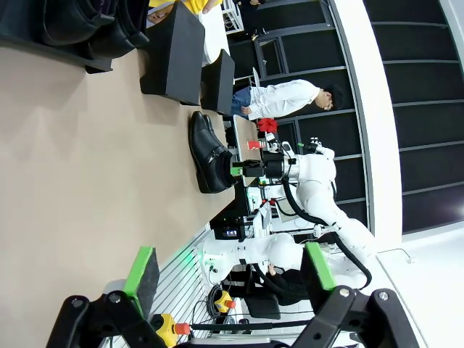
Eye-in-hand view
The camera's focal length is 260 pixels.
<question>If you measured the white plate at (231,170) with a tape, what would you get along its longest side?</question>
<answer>I'd need a view that shows the white plate, and this one doesn't.</answer>
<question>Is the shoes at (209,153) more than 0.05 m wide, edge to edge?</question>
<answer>Yes</answer>
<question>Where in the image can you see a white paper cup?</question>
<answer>I don't see any white paper cup in this image.</answer>
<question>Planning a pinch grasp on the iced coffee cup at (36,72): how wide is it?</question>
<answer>I can't find the iced coffee cup in this picture.</answer>
